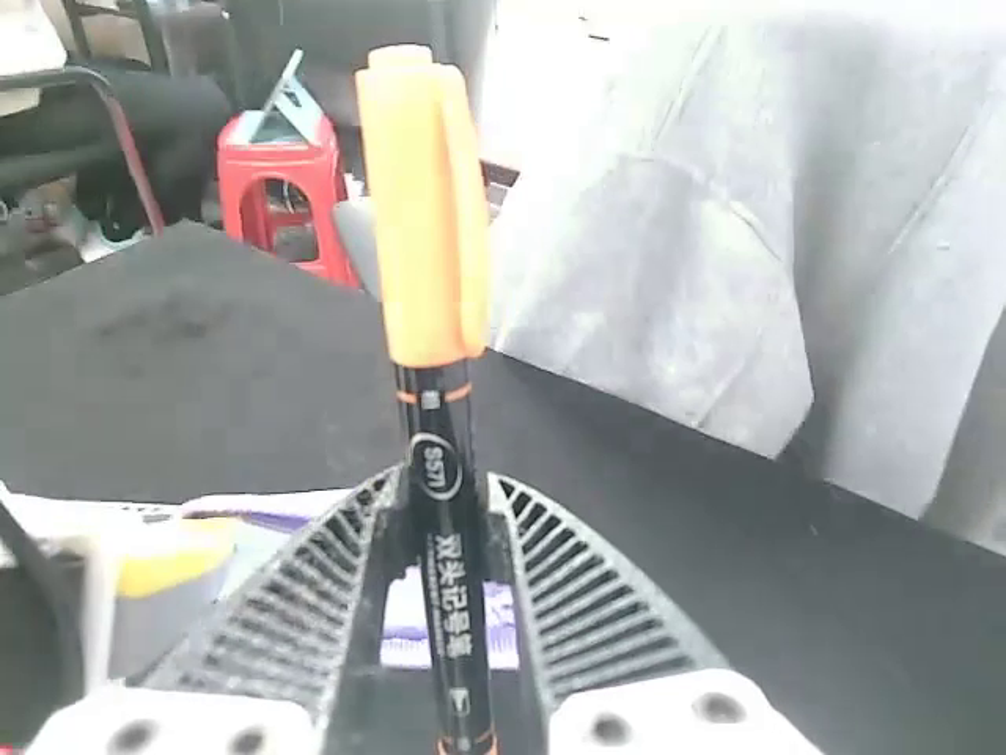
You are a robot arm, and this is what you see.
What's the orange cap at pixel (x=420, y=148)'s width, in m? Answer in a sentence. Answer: The width across the orange cap at pixel (x=420, y=148) works out to 0.018 metres.
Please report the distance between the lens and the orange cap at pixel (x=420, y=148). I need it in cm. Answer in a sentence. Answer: The orange cap at pixel (x=420, y=148) is at a depth of 10.8 centimetres.
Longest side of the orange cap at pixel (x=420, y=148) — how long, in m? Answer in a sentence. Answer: In real life, the orange cap at pixel (x=420, y=148) is about 0.049 metres long.
